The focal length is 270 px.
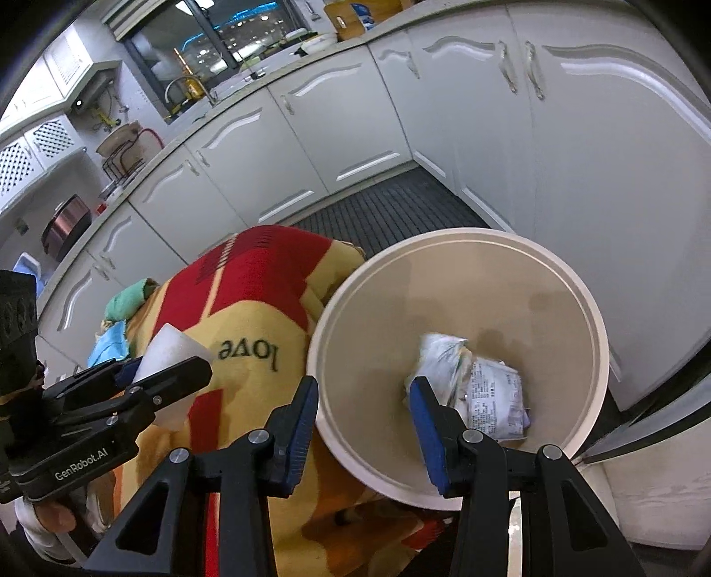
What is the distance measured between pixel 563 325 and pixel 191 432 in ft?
1.123

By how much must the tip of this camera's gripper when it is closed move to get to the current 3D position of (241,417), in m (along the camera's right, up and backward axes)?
(-0.080, -0.033, -0.037)

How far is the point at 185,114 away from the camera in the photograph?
1.108m

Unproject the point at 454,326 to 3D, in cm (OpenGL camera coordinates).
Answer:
(14.2, -1.7, -38.4)

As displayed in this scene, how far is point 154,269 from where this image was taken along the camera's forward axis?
43.02 inches

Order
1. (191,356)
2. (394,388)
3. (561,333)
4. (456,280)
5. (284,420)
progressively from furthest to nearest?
1. (394,388)
2. (456,280)
3. (561,333)
4. (191,356)
5. (284,420)

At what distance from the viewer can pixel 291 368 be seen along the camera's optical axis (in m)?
0.223

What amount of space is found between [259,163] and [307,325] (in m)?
1.140

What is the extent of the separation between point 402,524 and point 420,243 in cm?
38.9

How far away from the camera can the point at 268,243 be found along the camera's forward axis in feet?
0.965

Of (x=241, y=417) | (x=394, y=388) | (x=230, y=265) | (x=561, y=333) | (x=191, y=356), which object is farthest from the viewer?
(x=394, y=388)

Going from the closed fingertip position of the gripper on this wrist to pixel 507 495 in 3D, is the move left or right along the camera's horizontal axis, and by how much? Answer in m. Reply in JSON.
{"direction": "right", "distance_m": 0.036}

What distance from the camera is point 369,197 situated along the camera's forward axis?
122.5 cm

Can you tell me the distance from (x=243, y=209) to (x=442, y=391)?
4.254ft

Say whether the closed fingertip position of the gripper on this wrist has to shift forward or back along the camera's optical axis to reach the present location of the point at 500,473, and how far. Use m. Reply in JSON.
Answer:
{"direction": "back", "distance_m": 0.072}

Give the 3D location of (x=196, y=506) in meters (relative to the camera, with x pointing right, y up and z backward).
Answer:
(-0.046, -0.054, -0.054)

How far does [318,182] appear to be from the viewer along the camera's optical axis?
4.010 feet

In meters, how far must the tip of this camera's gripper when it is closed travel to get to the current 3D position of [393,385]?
0.279

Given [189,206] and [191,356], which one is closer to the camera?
[191,356]

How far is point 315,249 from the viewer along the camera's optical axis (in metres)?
0.374

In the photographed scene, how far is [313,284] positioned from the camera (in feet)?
1.153

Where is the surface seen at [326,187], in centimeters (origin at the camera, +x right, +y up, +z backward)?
(-15.3, 63.6, -125.6)

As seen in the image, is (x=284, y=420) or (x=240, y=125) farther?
(x=240, y=125)

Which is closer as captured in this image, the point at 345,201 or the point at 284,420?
the point at 284,420

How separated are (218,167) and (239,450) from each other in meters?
1.352

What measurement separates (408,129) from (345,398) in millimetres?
1205

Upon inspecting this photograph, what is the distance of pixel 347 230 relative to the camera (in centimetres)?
114.1
